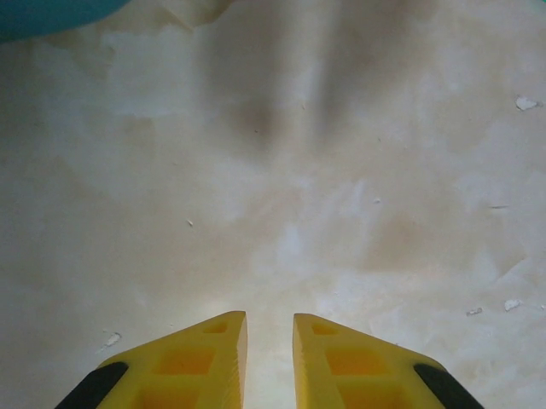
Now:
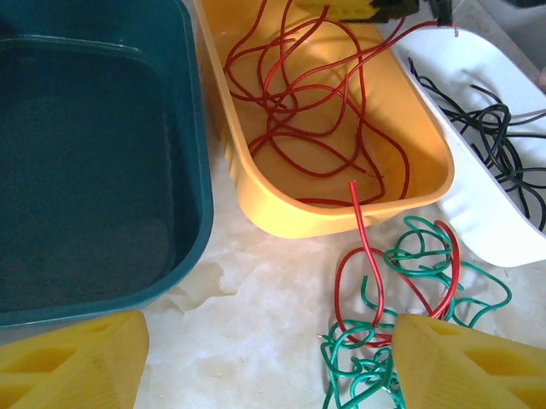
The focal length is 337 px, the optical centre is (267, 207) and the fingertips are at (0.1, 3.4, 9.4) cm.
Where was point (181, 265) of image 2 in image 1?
out of view
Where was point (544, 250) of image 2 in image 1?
out of view
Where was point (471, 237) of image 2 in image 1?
out of view
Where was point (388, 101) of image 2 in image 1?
out of view
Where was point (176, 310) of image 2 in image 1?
[177, 27]
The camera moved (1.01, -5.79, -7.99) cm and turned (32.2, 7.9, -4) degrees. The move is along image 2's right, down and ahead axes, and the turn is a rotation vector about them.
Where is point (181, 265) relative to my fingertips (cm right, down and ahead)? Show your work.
In image 1: out of view, so can't triangulate
Depth by eye ≈ 15.0 cm
Right of the camera = (x - centre x) · depth / focal length = (181 - 267) · 15.0 / 337 = -3.8 cm
Down from the camera = (y - centre y) · depth / focal length = (265 - 207) · 15.0 / 337 = 2.6 cm
From the fingertips = (right, down, depth) - fingertips = (-3.8, 2.6, 15.0) - (0.1, 3.4, 9.4) = (-3.9, -0.8, 5.6) cm
Between the fingers? no
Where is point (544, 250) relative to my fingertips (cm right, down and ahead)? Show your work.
In image 1: out of view, so can't triangulate
Depth by eye ≈ 23.9 cm
Right of the camera ≈ 20.0 cm
Down from the camera ≈ 3.1 cm
From the fingertips = (right, down, depth) - fingertips = (20.0, 3.1, 23.9) - (0.1, 3.4, 9.4) = (19.9, -0.3, 14.5) cm
Between the fingers? no
